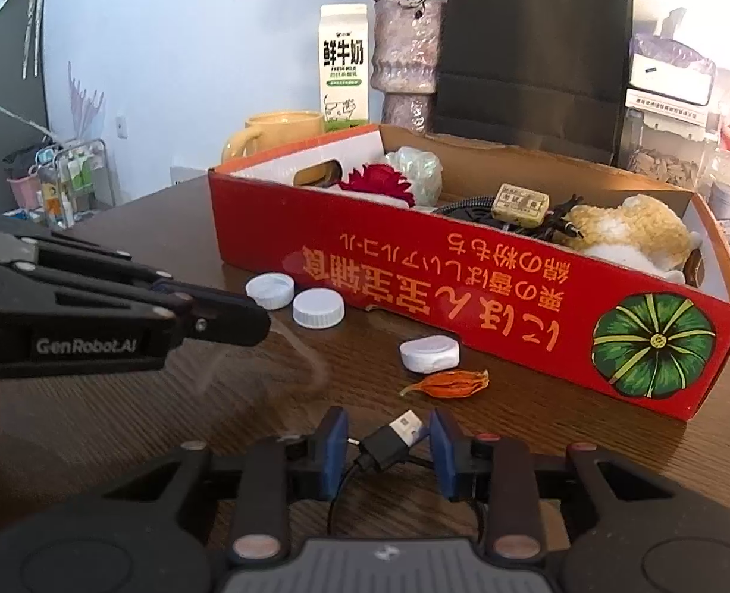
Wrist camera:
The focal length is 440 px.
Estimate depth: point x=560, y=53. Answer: 45.4 cm
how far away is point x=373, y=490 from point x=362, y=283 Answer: 12.4 cm
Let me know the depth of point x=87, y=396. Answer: 19.7 cm
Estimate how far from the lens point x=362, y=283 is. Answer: 25.1 cm
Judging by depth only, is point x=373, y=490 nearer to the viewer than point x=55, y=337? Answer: no
